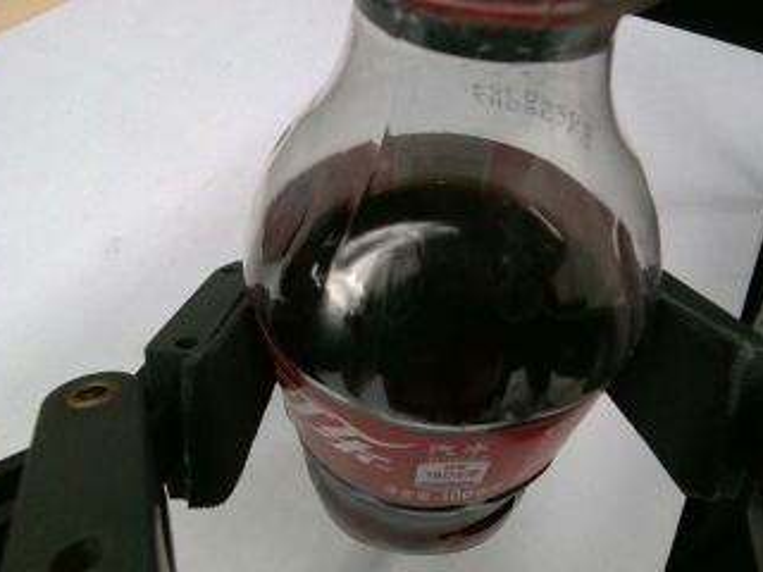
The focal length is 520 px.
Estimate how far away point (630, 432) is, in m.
0.21
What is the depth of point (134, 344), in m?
0.23
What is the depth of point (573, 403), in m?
0.07
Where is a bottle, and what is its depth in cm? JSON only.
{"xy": [451, 270], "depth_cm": 6.5}
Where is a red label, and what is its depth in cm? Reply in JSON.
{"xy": [418, 468], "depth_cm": 8.0}
